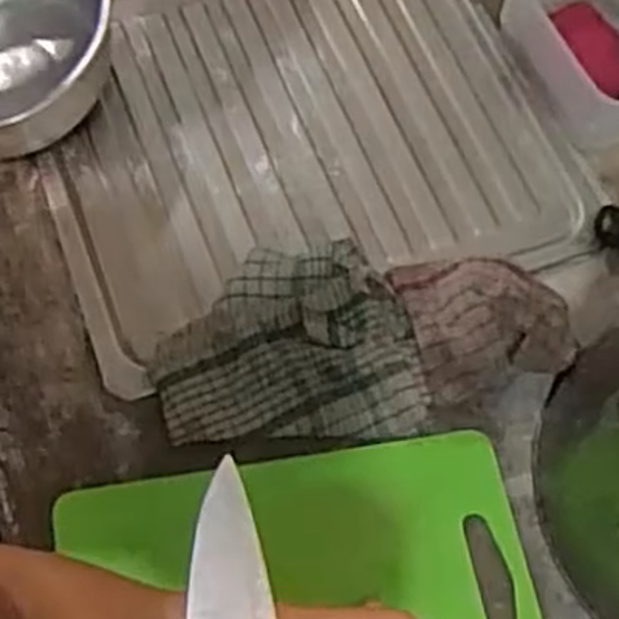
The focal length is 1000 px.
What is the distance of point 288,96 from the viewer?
79.5 centimetres

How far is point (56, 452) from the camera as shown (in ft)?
2.153

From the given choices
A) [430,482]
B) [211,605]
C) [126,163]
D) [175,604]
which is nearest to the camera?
[211,605]

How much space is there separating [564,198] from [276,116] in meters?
0.230

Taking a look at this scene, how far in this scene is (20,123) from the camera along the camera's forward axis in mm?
670

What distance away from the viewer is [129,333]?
694 millimetres

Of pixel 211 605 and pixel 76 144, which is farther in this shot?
pixel 76 144

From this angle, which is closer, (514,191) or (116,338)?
(116,338)

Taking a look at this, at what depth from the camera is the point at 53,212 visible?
721mm

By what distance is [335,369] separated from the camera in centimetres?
67.8

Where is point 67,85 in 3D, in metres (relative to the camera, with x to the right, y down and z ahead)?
(-0.166, -0.154, 0.678)

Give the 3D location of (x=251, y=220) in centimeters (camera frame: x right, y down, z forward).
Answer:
(-4.3, -6.6, 74.0)

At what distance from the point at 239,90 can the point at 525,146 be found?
233 mm

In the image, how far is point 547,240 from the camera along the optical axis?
75.6 cm

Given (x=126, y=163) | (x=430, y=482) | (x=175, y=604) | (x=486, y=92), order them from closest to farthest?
(x=175, y=604) < (x=430, y=482) < (x=126, y=163) < (x=486, y=92)

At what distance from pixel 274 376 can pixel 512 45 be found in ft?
1.164

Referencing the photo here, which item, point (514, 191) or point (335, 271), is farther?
point (514, 191)

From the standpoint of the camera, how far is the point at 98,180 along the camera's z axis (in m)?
0.744

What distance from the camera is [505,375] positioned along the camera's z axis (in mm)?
707

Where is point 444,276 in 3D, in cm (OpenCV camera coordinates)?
(9.2, -2.3, 68.7)

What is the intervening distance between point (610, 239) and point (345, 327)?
0.216 meters

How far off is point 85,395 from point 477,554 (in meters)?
0.279

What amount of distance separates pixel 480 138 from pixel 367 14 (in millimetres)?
150
